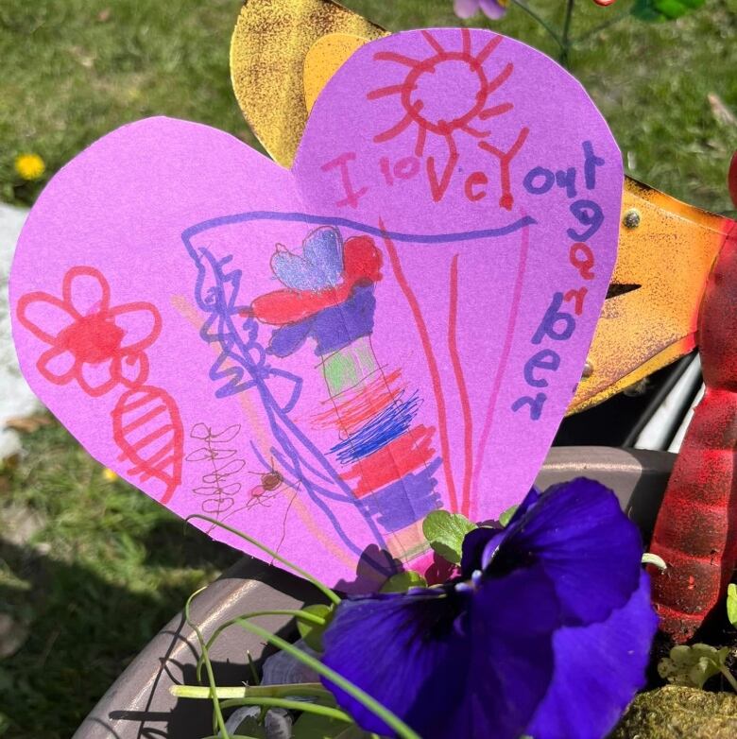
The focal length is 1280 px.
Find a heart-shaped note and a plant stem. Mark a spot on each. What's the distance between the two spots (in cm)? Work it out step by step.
Heart-shaped note: pixel (333, 299), depth ≈ 29.5 cm
Plant stem: pixel (252, 692), depth ≈ 28.3 cm
Offset in the image plane ≈ 9.0 cm
Depth offset = 29.5 - 28.3 = 1.2 cm
Total distance = sqrt(offset in the image plane^2 + depth offset^2) = sqrt(9.0^2 + 1.2^2) = 9.1 cm
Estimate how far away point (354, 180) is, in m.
0.288
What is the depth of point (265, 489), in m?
0.296
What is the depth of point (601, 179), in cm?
29.0
